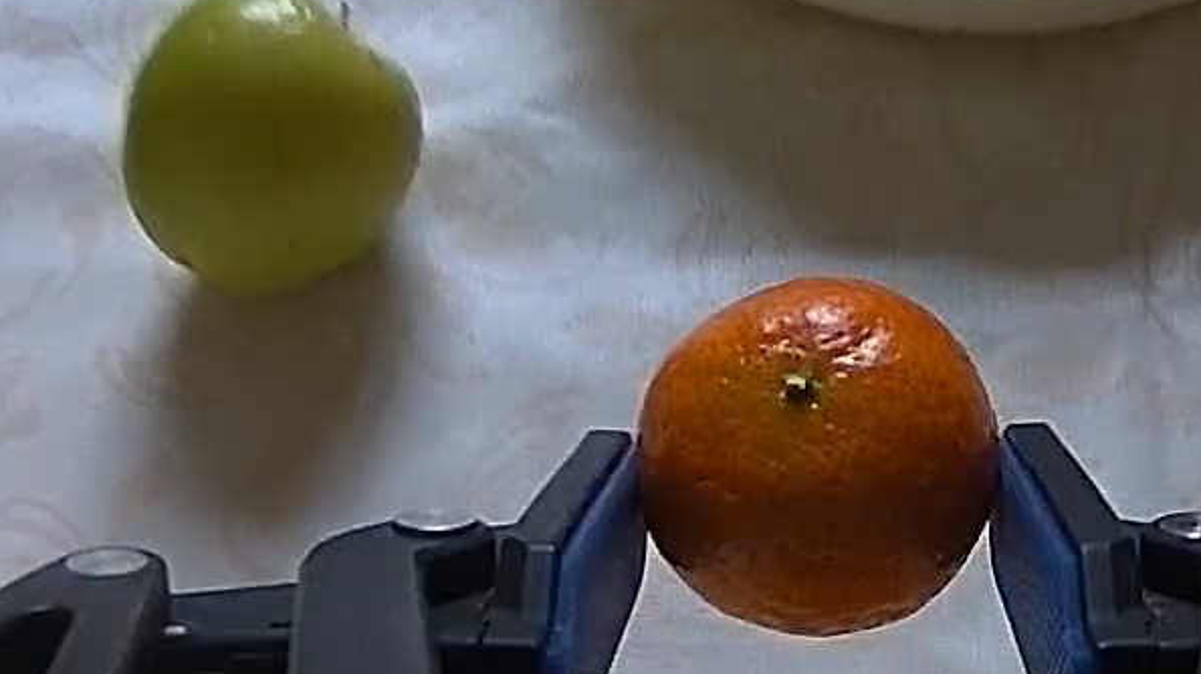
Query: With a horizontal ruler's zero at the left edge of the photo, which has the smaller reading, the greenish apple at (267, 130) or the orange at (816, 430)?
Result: the greenish apple
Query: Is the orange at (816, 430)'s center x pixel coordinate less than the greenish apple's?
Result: no
